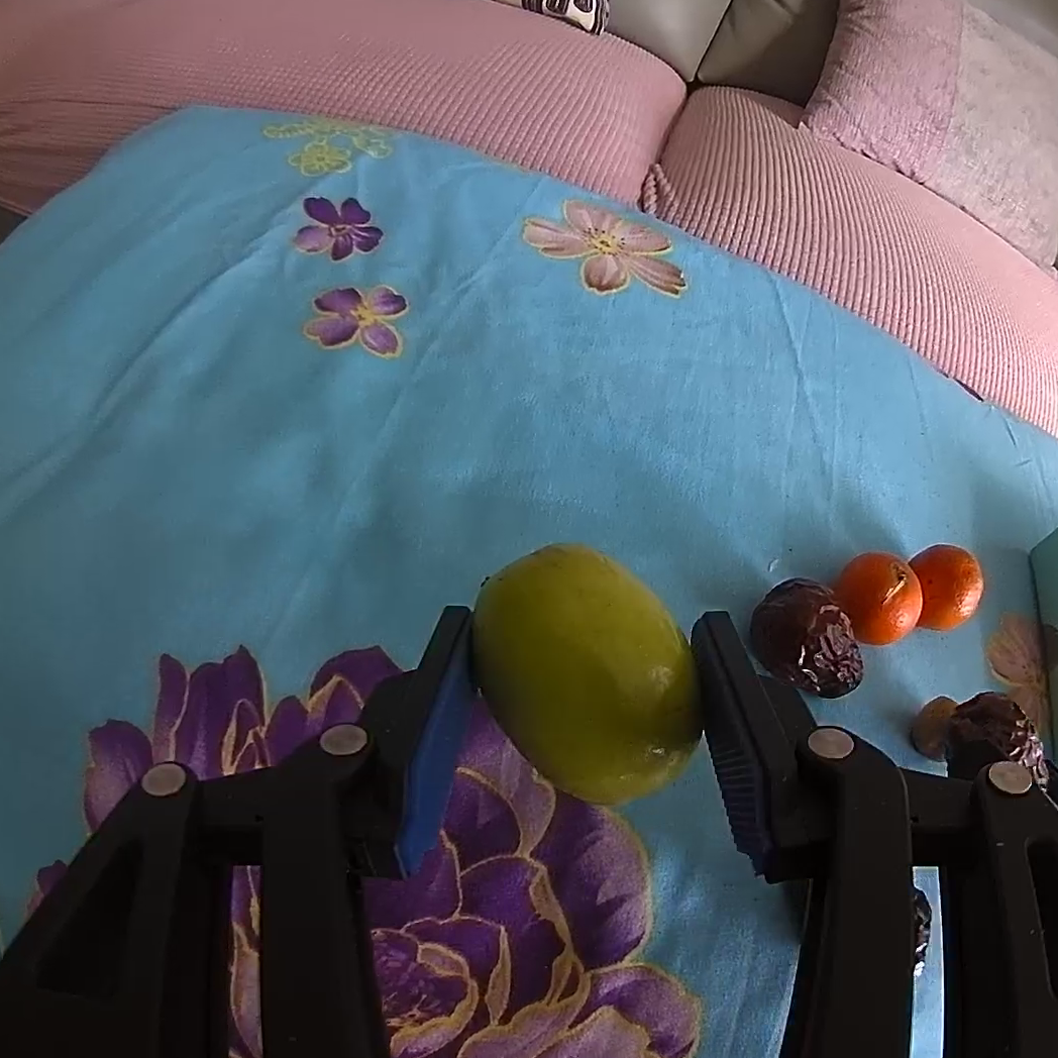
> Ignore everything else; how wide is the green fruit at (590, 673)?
36 millimeters
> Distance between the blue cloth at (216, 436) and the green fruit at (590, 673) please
153 millimeters
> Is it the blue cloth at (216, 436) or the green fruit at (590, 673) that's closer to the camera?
the green fruit
